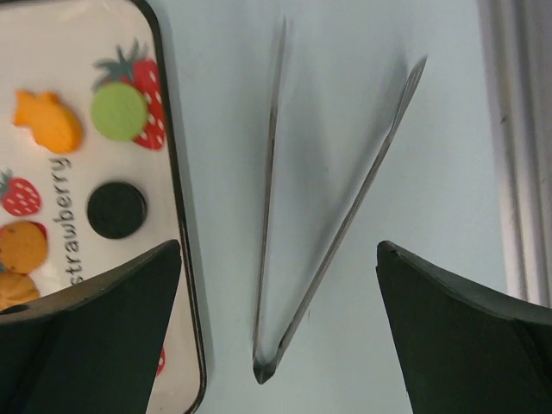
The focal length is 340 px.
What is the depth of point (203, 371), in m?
0.268
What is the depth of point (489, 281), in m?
0.273
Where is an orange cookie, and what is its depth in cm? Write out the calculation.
Pixel: (23, 245)
Edges: (24, 221), (24, 273)
Apparent size = 273 - 221 = 52 px
Real size ≈ 4.4 cm
Depth = focal length * real size / apparent size = 340 * 4.4 / 52 = 28.8 cm
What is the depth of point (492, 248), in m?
0.270
